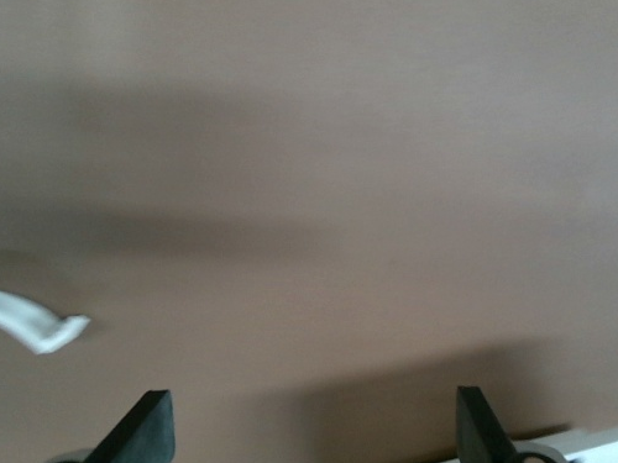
camera to the curved white strip at <15, 317> distance pls
Measure in cm. Number only.
36.7
camera to pixel <419, 445> distance pls
Measure in cm. Number only.
45.5
camera to pixel <11, 105> distance pls
Measure in cm. Number only.
33.6
camera to pixel <471, 435> distance pls
Measure in cm. Number only.
12.8
